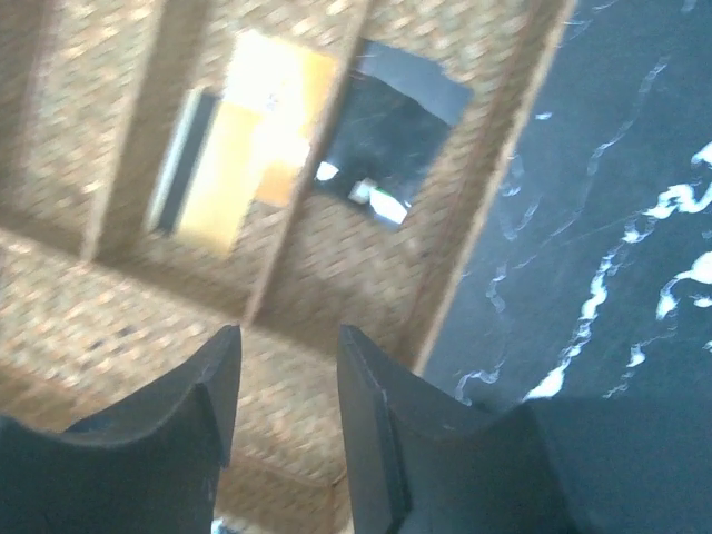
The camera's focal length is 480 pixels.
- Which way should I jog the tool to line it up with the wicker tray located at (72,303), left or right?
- For the wicker tray located at (72,303), it's left.
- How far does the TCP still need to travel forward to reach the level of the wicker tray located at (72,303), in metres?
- 0.099 m more.
